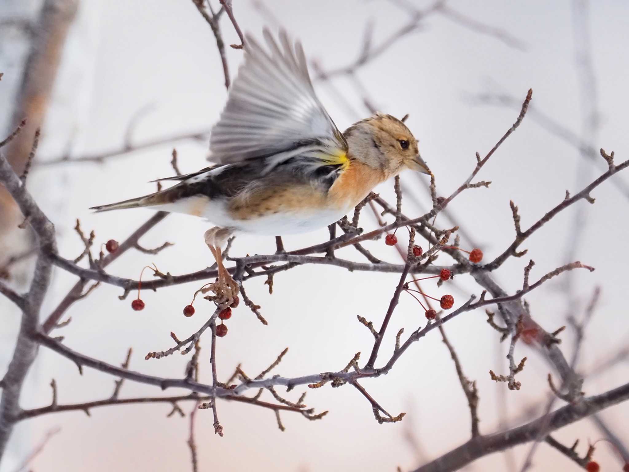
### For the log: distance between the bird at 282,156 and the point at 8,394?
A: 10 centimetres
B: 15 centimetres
B

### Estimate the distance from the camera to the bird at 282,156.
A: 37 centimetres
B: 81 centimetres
A

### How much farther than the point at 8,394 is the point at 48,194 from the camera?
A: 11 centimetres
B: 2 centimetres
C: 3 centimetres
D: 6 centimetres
A

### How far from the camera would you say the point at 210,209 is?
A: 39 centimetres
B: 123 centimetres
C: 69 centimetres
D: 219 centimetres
A

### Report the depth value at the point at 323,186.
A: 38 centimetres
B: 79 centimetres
A

